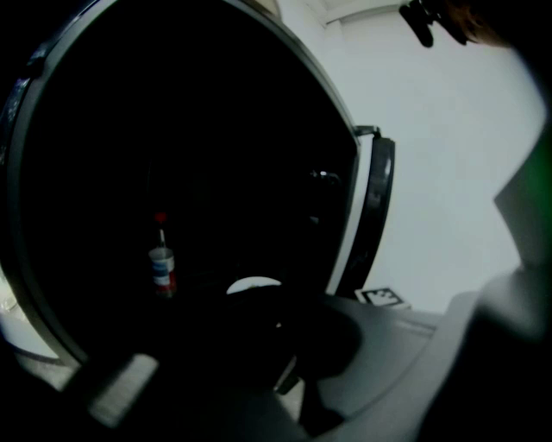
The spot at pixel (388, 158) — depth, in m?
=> It's about 0.175m away.
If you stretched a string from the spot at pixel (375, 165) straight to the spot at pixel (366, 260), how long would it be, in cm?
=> 17.3cm
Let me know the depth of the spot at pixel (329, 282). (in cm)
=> Close to 24.9cm.
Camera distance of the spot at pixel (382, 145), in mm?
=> I'd estimate 178mm.
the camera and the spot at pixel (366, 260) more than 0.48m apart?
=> No
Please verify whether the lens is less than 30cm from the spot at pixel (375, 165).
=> Yes
